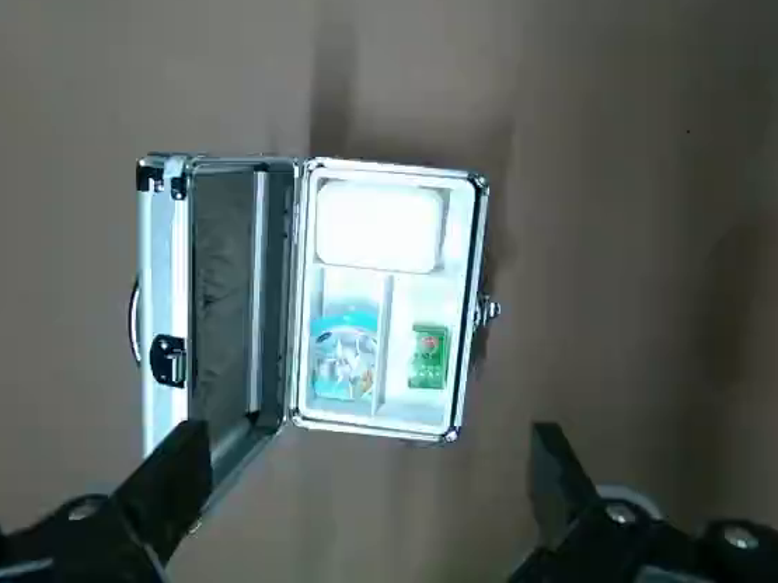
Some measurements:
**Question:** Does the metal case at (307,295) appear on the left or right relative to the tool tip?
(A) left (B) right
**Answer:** A

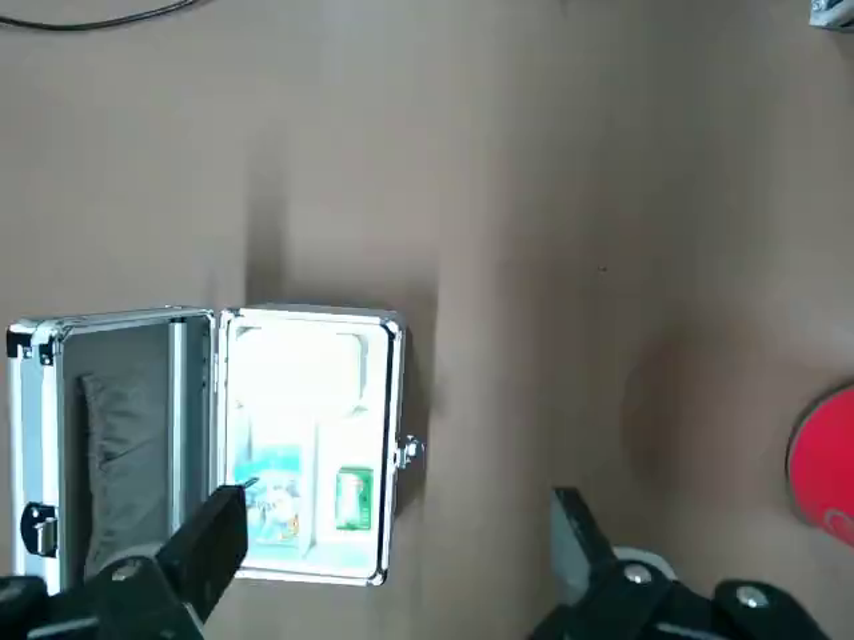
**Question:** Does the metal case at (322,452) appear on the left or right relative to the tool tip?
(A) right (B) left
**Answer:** B

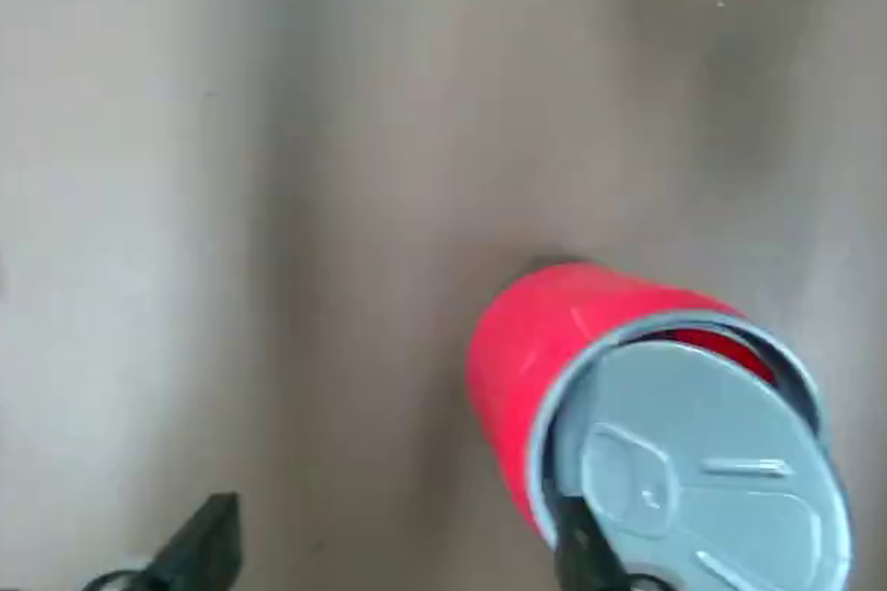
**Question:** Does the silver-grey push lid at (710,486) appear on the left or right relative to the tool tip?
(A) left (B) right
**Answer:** B

